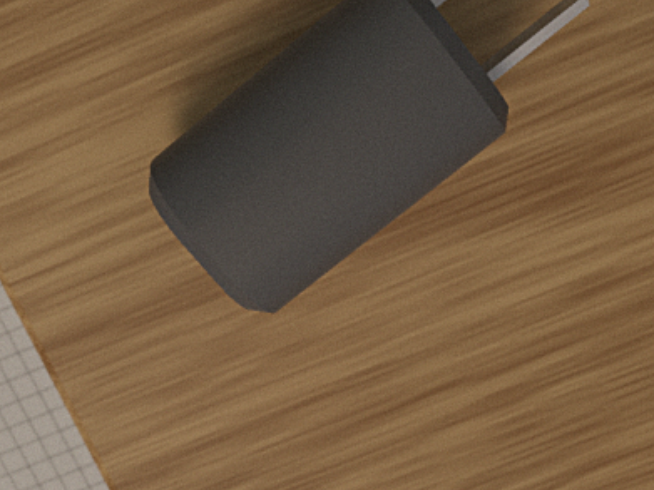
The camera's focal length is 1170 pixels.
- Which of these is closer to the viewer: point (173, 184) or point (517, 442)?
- Comparing point (173, 184) and point (517, 442), the smaller distance from the camera belongs to point (173, 184).
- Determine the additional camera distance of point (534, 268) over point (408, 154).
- The offset in depth of point (534, 268) relative to point (408, 154) is 2.9 cm.
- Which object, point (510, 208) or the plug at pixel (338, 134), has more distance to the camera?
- Of point (510, 208) and the plug at pixel (338, 134), the one with the larger depth is point (510, 208).
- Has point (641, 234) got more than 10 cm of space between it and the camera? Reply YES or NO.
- YES.
